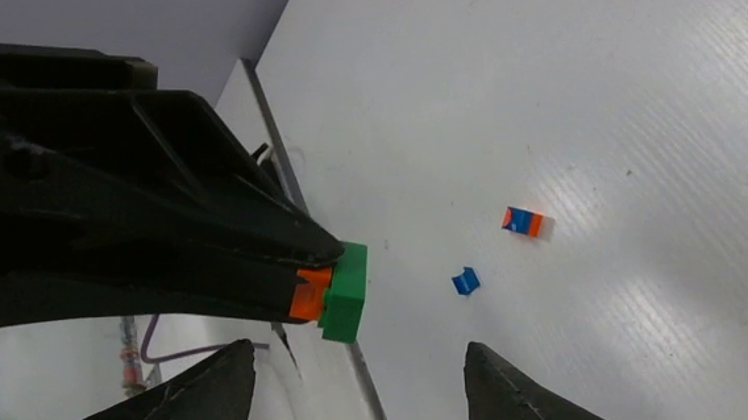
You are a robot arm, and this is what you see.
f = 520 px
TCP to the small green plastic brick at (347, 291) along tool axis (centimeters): 0.9
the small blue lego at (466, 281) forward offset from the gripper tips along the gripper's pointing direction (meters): 0.178
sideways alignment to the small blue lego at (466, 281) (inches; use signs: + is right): +2.9
